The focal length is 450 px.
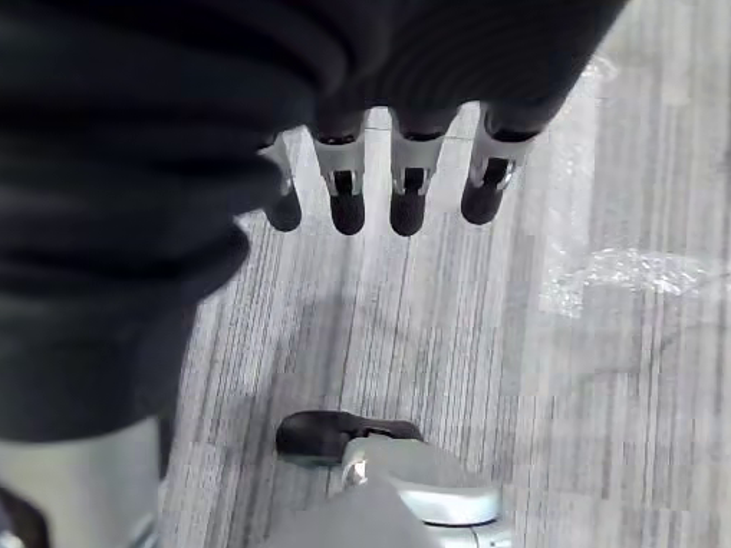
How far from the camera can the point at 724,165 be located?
1.952 feet

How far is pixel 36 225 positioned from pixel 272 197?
4.5 centimetres

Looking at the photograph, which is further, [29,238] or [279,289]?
[279,289]

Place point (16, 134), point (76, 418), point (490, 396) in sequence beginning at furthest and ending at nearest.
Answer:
1. point (490, 396)
2. point (76, 418)
3. point (16, 134)

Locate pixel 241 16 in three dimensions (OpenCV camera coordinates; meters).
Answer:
(-0.019, -0.039, 0.068)

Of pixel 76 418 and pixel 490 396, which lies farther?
pixel 490 396

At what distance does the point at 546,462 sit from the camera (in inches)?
21.99

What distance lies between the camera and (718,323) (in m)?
0.577

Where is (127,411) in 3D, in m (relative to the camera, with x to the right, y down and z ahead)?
(-0.052, 0.030, 0.096)

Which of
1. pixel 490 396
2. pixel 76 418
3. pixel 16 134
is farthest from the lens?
pixel 490 396

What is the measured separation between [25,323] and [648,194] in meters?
0.670

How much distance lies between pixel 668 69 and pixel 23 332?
0.747 m

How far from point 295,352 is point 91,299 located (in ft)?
1.595

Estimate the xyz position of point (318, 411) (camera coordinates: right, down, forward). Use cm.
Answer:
(-5.8, 16.7, 54.6)

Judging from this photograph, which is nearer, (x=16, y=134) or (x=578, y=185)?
(x=16, y=134)

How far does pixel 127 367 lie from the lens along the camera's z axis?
0.306 ft

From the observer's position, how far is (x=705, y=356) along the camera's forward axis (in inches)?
22.57

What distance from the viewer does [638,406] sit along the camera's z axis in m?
0.568

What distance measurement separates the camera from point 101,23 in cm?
6.1

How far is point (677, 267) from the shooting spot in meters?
0.584

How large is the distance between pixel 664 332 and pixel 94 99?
658mm

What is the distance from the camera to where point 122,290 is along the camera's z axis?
85mm

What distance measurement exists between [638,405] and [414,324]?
11.27 inches
